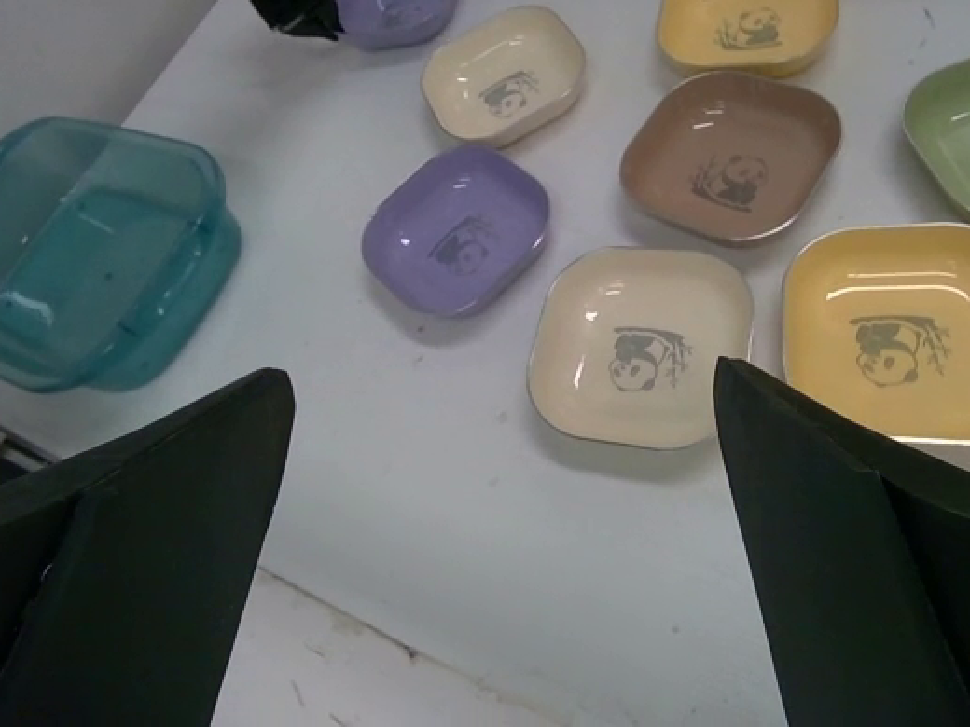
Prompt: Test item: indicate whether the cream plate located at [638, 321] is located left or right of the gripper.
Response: right

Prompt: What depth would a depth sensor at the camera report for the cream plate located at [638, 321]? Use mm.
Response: 526

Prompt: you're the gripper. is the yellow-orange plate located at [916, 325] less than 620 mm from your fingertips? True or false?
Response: True.

